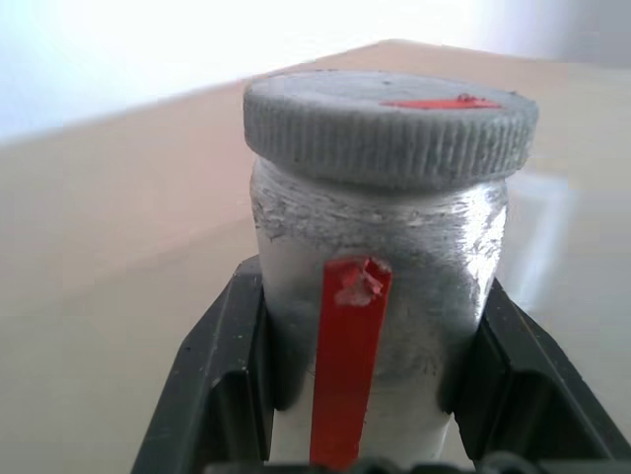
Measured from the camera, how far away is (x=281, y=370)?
0.072m

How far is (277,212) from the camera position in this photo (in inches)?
2.39

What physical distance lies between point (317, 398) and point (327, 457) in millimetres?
15

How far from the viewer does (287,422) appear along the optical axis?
0.251 ft

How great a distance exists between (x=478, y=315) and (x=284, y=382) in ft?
0.122

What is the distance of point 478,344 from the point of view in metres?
0.067

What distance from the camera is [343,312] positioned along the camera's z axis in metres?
0.058

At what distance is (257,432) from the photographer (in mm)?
65

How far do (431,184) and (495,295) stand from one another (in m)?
0.032

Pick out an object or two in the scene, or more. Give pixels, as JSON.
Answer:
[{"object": "grey ribbed lid", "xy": [388, 127]}]

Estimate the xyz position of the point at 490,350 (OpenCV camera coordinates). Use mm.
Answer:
(29, 18, 64)

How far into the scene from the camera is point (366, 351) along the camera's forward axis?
0.061m

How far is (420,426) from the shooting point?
0.234ft

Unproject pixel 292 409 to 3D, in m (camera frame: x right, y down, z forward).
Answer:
(-0.005, 0.033, 0.074)
